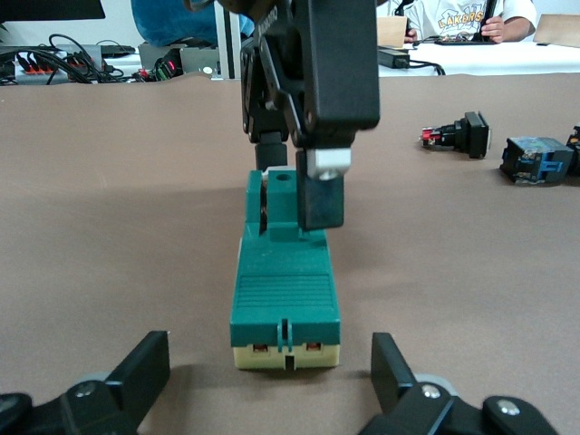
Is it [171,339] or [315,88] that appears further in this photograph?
[171,339]

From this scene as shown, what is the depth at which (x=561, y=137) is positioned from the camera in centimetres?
39.8

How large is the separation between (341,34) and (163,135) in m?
0.322

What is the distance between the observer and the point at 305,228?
163mm

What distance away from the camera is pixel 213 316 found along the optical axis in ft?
0.571

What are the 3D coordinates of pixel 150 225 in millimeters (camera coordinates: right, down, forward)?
(-99, 3, 245)

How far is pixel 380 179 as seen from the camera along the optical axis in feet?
1.003

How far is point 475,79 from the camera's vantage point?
2.263 ft

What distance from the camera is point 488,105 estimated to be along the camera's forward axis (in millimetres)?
516

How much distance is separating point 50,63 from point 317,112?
0.798 meters

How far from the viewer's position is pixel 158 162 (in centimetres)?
33.8

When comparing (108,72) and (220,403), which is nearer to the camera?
(220,403)

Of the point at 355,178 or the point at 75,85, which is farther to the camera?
the point at 75,85

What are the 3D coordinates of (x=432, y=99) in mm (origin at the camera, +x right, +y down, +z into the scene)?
(220, -192, 550)

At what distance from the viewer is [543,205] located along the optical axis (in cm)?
26.7

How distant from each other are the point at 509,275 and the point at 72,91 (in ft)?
2.306

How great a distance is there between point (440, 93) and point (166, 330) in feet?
1.895

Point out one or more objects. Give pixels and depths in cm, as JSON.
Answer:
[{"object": "load switch", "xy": [285, 299], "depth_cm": 14.3}]
